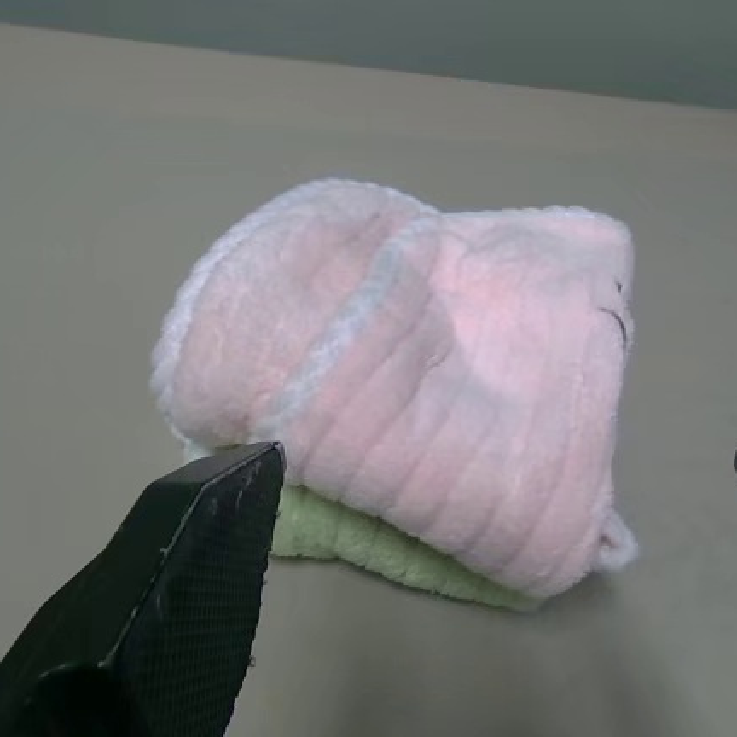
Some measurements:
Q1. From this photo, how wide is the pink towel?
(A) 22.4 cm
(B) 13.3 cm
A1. (B)

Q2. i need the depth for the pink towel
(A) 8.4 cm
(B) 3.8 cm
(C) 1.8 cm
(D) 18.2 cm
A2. (D)

